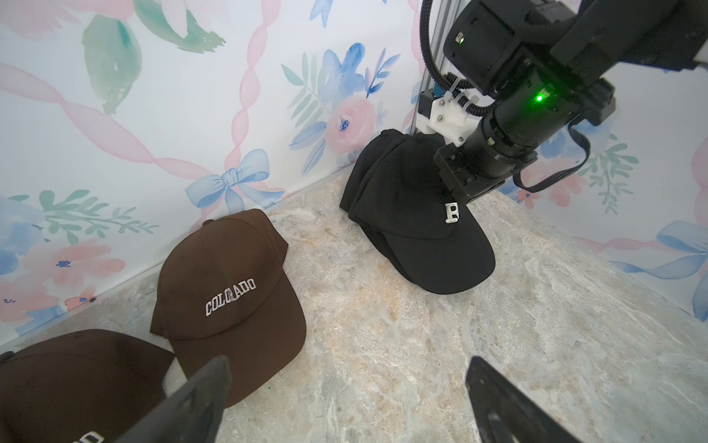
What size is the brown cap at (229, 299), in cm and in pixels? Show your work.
Physical span ≈ 20.0 cm
Endpoints: (182, 241), (283, 367)
Apparent span = sqrt((283 - 182)^2 + (367 - 241)^2) = 161 px
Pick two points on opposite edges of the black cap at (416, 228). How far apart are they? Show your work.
Physical span ≈ 27.9 cm
Endpoints: (377, 138), (445, 293)
Apparent span = sqrt((445 - 377)^2 + (293 - 138)^2) = 169 px
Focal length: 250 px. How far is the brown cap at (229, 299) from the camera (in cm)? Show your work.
Distance = focal length * physical span / apparent span = 250 * 20.0 / 161 = 31.1 cm
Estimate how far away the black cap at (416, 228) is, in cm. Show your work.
Distance = focal length * physical span / apparent span = 250 * 27.9 / 169 = 41.3 cm
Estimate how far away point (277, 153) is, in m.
0.461
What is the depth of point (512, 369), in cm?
33.8
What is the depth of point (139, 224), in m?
0.372
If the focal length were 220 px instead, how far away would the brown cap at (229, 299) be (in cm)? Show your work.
Distance = focal length * physical span / apparent span = 220 * 20.0 / 161 = 27.3 cm
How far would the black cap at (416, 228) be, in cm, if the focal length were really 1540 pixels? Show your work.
Distance = focal length * physical span / apparent span = 1540 * 27.9 / 169 = 254.2 cm
